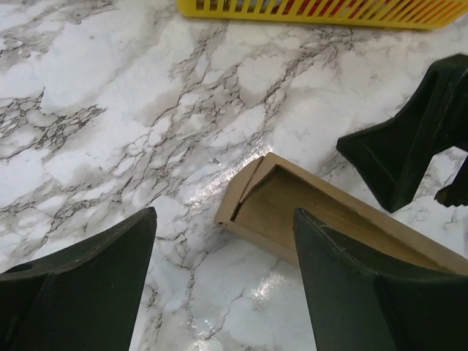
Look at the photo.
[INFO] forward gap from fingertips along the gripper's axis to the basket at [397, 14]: 0.31 metres.
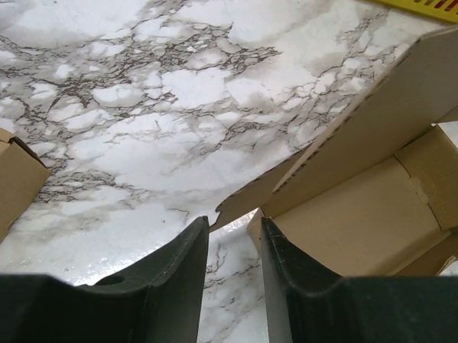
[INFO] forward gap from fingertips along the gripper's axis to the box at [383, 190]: 0.09 metres.
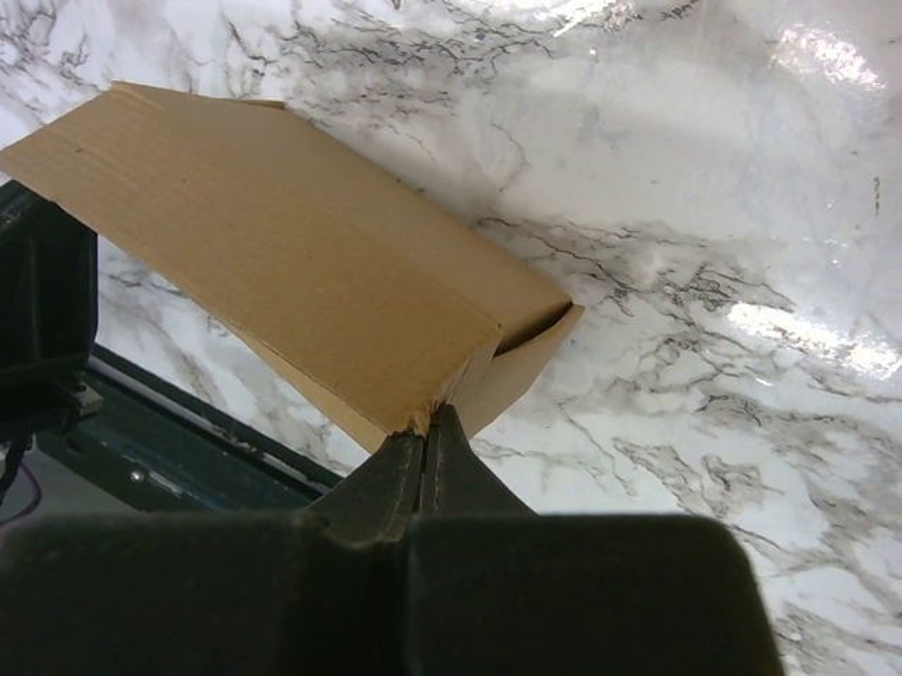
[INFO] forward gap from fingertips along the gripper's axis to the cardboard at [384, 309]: 0.03 metres.
